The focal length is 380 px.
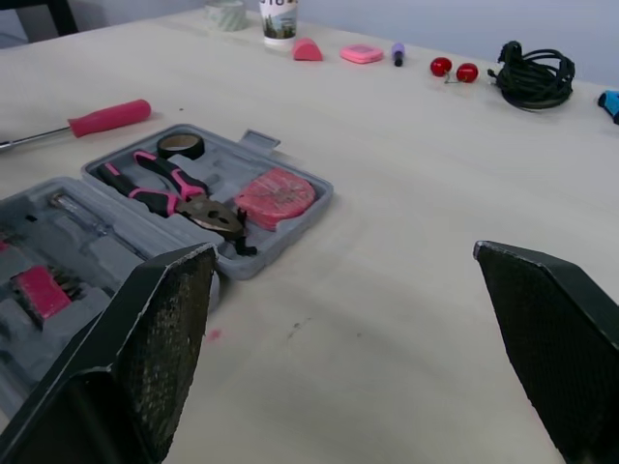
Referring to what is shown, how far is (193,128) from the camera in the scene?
373mm

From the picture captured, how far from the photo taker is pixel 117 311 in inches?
2.47

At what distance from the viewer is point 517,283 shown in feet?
0.270

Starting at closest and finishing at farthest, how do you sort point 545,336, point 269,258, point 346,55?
point 545,336, point 269,258, point 346,55

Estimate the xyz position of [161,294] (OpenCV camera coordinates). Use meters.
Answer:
(-0.027, 0.011, 0.068)

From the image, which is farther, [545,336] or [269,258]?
[269,258]

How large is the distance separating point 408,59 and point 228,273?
0.524 metres

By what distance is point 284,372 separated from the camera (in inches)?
8.19

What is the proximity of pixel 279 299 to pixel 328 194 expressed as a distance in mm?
98

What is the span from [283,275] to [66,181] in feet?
0.645

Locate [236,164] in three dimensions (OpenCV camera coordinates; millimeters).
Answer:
(-65, -62, 336)

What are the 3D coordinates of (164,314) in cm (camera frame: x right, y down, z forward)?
(-2.7, 1.5, 6.9)

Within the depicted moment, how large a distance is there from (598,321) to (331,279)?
19.7 cm

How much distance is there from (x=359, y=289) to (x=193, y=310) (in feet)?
0.576

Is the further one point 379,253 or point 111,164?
point 111,164

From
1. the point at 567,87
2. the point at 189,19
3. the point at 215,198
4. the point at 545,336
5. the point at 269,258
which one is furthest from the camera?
the point at 189,19

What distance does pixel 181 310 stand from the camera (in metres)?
0.077

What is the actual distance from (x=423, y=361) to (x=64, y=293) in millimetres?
213

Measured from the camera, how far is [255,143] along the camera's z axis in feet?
1.154

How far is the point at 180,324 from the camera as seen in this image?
0.251ft

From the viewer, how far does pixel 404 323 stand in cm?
23.2

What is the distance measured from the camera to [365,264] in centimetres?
26.5

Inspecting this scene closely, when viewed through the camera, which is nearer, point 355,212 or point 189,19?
point 355,212
